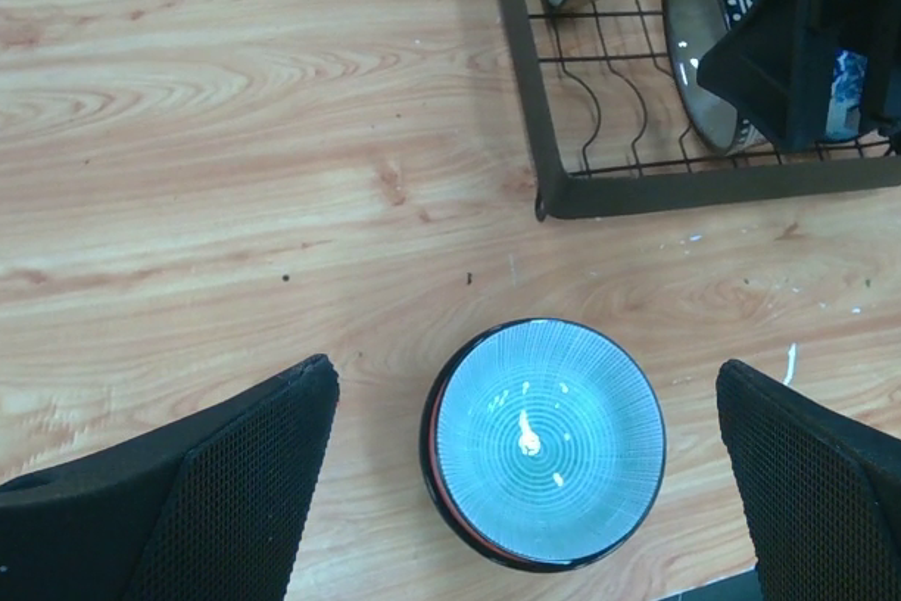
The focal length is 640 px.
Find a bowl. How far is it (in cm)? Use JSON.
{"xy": [541, 419], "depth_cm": 32.5}
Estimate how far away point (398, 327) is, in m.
0.39
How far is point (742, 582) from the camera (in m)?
0.38
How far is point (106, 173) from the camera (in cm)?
38.7
